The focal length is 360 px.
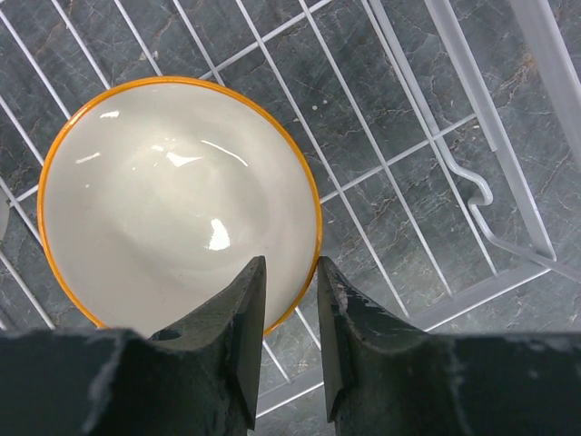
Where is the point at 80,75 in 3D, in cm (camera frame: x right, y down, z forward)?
(-13.6, -8.9, 22.1)

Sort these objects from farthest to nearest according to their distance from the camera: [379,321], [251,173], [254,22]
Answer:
[254,22] > [251,173] > [379,321]

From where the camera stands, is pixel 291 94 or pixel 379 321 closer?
pixel 379 321

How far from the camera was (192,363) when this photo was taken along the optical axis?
1.67 inches

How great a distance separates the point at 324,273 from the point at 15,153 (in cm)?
23.3

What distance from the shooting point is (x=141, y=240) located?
0.161 m

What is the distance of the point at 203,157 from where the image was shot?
0.154 metres

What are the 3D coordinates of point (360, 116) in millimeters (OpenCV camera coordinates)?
(37, -57, 201)

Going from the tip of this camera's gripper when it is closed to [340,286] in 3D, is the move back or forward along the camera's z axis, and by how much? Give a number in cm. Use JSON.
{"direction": "back", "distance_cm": 4.3}

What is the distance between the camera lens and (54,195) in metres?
0.141

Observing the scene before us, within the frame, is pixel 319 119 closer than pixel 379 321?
No

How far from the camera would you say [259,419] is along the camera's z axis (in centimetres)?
26.5

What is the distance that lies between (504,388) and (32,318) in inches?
12.29

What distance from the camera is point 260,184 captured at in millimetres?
154

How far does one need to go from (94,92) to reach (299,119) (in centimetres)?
13.1

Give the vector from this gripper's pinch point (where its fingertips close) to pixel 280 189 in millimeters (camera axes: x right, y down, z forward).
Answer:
(-4, -31, 0)

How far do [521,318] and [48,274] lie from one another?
1.094 feet

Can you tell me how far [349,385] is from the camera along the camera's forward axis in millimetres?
62

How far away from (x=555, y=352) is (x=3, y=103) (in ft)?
0.981

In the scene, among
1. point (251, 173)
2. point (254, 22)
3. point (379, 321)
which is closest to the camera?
point (379, 321)

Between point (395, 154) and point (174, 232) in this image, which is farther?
point (395, 154)

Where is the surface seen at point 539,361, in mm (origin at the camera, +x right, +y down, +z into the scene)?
(22, 13, 32)

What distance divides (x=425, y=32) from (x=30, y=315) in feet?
1.081

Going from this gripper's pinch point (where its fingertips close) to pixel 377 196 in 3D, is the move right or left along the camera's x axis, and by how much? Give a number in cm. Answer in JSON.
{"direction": "right", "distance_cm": 5.5}

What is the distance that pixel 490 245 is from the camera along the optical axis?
0.235 metres

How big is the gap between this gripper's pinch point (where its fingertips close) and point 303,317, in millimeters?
112

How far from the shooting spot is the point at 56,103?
22.4cm
